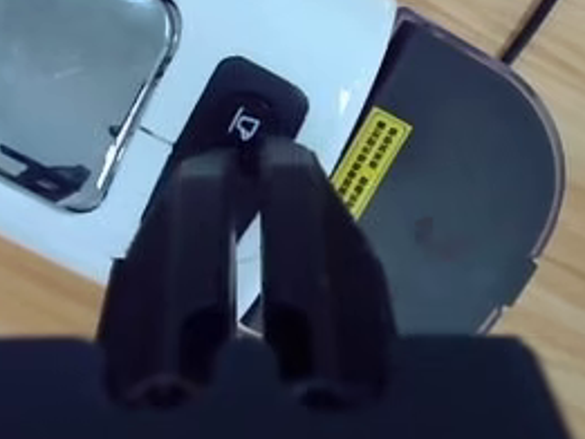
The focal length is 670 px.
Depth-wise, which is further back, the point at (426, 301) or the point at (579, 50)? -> the point at (579, 50)
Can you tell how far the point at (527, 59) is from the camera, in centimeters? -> 34.5 cm
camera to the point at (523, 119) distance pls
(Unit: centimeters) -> 18.4 cm
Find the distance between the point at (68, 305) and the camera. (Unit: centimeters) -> 37.5 cm
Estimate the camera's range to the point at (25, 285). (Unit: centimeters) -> 37.1 cm
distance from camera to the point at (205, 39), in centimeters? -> 12.8 cm
